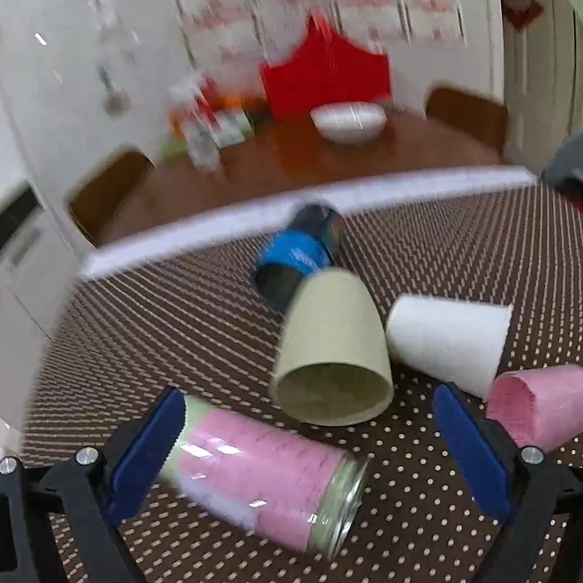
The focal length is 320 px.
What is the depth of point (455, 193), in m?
0.442
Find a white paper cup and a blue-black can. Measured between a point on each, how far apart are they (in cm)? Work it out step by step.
White paper cup: at (448, 340), depth ≈ 20.3 cm
Blue-black can: at (306, 248), depth ≈ 29.3 cm
Gap in the image plane ≈ 12.3 cm
Depth gap = 29.3 - 20.3 = 9.0 cm
Distance = sqrt(gap in the image plane^2 + depth gap^2) = sqrt(12.3^2 + 9.0^2) = 15.2 cm
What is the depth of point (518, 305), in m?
0.273
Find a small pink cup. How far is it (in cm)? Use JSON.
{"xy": [549, 405], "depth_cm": 14.7}
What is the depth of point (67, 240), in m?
1.188
